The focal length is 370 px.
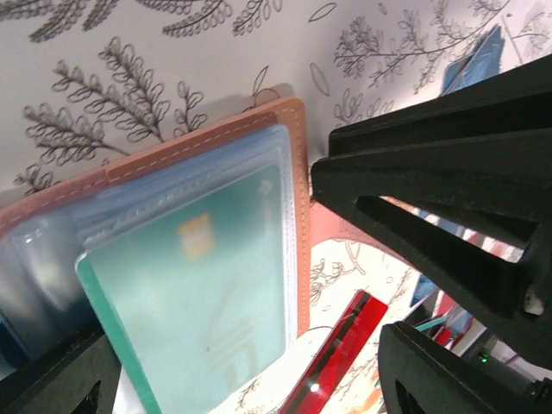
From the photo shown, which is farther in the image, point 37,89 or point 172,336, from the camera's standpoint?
point 172,336

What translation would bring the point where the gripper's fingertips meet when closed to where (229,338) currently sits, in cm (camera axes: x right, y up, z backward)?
(-0.8, -0.6, -1.9)

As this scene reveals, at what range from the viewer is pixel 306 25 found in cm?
10.2

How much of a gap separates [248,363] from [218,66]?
9.7 cm

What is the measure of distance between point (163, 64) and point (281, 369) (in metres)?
0.149

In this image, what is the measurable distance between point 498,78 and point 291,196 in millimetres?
61

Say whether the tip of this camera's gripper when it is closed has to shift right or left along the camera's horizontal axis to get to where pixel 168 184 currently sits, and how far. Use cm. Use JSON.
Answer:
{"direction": "left", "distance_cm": 1.8}

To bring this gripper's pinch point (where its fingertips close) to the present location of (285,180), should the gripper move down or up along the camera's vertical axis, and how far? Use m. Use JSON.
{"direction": "up", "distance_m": 0.042}

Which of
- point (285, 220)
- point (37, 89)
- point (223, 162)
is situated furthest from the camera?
point (285, 220)

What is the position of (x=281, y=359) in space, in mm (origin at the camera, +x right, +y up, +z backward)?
(2, -70, -173)

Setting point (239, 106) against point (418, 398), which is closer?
point (418, 398)

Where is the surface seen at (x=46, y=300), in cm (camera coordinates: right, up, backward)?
(-5.1, -2.1, -7.8)

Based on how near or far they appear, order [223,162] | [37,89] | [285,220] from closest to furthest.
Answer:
[37,89]
[223,162]
[285,220]

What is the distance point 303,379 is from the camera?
0.198m

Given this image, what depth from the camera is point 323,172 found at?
0.113 meters

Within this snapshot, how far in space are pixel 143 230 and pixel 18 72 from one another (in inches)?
1.48

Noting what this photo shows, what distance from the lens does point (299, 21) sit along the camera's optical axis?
0.327ft

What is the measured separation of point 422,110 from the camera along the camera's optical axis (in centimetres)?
10.6

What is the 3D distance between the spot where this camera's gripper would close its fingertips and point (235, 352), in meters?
0.029

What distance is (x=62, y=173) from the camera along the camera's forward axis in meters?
0.073

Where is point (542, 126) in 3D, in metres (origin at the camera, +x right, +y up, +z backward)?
(0.063, 0.019, -0.094)

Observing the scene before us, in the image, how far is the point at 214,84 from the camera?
90mm

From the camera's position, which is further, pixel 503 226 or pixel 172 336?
pixel 503 226

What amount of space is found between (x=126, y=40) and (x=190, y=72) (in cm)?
1.6

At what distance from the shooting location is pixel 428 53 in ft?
0.492

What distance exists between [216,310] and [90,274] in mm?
41

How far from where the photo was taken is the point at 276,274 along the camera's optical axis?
11.9 cm
